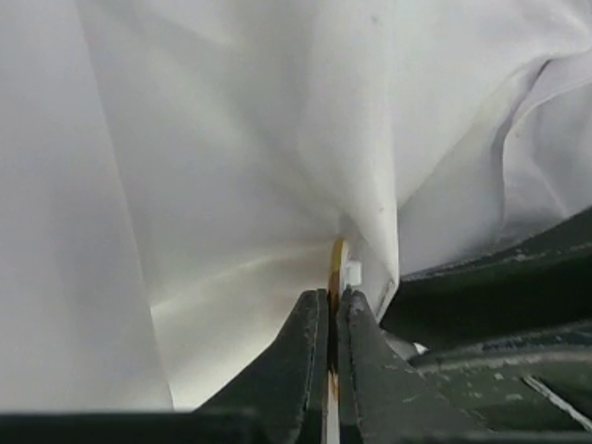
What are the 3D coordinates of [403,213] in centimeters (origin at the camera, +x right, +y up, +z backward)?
(3.6, 0.3, -20.7)

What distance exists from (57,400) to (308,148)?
3.73 inches

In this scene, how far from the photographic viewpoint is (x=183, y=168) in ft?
0.56

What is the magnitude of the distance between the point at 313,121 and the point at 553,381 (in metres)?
0.10

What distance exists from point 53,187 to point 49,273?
0.02 m

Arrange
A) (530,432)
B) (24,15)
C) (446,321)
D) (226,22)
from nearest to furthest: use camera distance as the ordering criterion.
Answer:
1. (530,432)
2. (24,15)
3. (226,22)
4. (446,321)

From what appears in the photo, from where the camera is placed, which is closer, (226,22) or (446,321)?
(226,22)

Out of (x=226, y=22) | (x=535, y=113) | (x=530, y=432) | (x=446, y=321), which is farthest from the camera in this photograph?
(x=535, y=113)

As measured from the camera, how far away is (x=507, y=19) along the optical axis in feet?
0.67

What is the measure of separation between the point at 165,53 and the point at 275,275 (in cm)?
6.9

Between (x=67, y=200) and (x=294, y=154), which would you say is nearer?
(x=67, y=200)

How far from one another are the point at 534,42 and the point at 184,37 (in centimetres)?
12.3

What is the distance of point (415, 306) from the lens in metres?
0.18

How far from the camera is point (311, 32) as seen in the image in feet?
0.56

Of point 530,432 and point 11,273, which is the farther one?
point 11,273

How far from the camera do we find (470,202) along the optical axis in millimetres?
217

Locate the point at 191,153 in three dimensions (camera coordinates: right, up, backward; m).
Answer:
(-0.028, 0.019, -0.169)

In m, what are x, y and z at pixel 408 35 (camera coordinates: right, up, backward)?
(0.035, 0.057, -0.188)

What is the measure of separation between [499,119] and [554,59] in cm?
3.3

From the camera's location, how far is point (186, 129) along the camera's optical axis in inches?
6.60

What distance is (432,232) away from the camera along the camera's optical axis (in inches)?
8.34

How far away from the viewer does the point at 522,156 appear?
0.23 meters

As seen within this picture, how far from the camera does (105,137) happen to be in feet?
0.52
